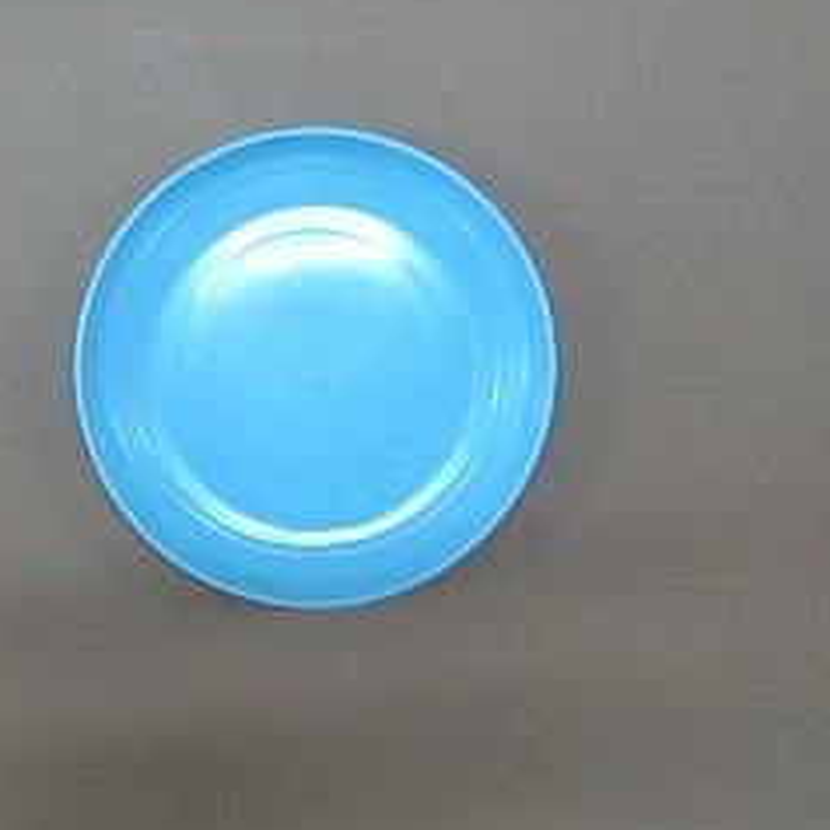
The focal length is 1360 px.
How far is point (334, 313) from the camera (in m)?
0.574
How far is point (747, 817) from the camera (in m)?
0.608
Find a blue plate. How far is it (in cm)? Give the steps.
Pixel: (320, 330)
Endpoints: (78, 365), (555, 365)
Span in the image = 555 - 78 = 477 px
Actual span ≈ 19.6 cm
Distance = focal length × actual span / span in the image = 1360 × 19.6 / 477 = 55.9 cm
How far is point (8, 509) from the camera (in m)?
0.588
